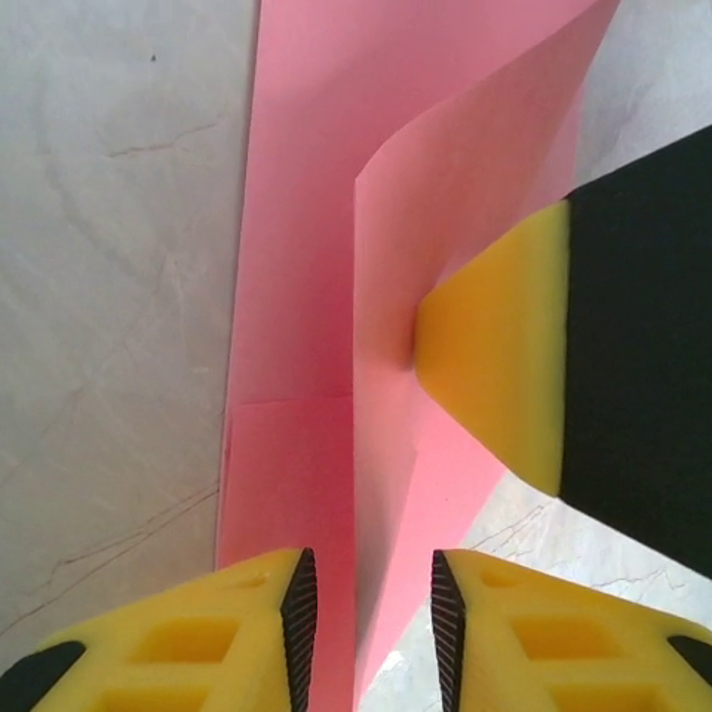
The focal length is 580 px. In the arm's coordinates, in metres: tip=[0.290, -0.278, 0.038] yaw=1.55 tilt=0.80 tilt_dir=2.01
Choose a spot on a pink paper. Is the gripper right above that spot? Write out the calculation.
Pink paper: pixel (310, 208)
Where the gripper would land: (301, 539)
Offset right in the image ≈ 0.003 m
Offset up in the image ≈ 0.059 m
Image right, in the arm's axes = (cos(yaw), sin(yaw)) = (cos(1.55), sin(1.55)) = (0.021, 1.000)
Image up, in the arm's axes = (-sin(yaw), cos(yaw)) = (-1.000, 0.021)
Move = offset right * image right + offset up * image up = 0.003 * (0.021, 1.000) + 0.059 * (-1.000, 0.021) = (-0.059, 0.004) m
Target = tip + move = (0.290, -0.278) + (-0.059, 0.004) = (0.231, -0.274) m
Distance to move = sqrt((-0.059)^2 + 0.004^2) = 0.059 m
Lined up (within 0.02 m)? 0.059 >= 0.02, so no
